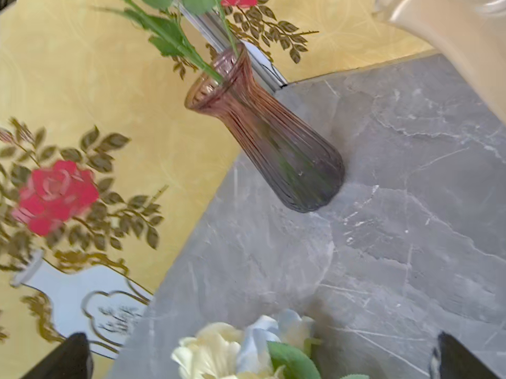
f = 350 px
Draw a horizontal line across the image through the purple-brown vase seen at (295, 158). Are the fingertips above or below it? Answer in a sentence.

The fingertips appear below the purple-brown vase seen at (295, 158) in the image.

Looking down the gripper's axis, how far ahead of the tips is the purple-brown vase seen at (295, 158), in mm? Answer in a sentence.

For the fingertips to be even with the purple-brown vase seen at (295, 158), the arm must advance 329 mm.

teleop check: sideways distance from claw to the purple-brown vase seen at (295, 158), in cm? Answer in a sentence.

To line the gripper up with the purple-brown vase seen at (295, 158), it needs to move 4.7 cm to the right.

